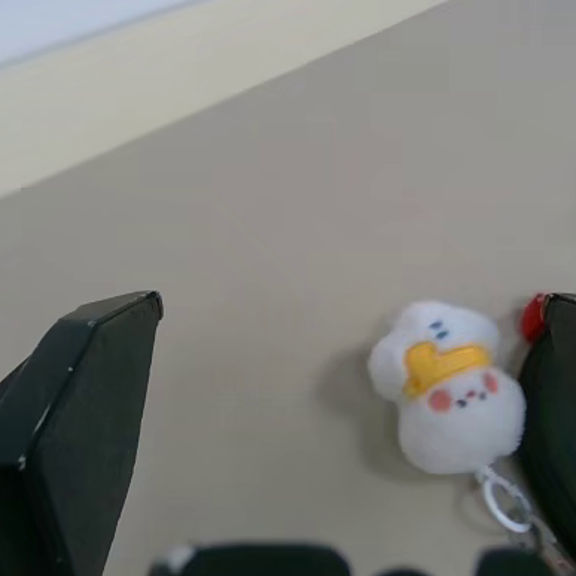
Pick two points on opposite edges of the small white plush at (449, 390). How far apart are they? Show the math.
Real span ≈ 6.9 cm
Opposite edges: (412, 304), (484, 468)
Apparent span = √((484 − 412)² + (468 − 304)²) = 179 px
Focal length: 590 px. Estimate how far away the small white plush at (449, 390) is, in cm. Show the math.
Distance = focal length × real span ÷ apparent span = 590 × 6.9 ÷ 179 = 22.7 cm
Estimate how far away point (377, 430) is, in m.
0.235
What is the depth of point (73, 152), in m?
0.382
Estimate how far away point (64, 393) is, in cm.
6.5
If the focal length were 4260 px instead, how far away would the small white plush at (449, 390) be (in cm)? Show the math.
Distance = focal length × real span ÷ apparent span = 4260 × 6.9 ÷ 179 = 164.2 cm
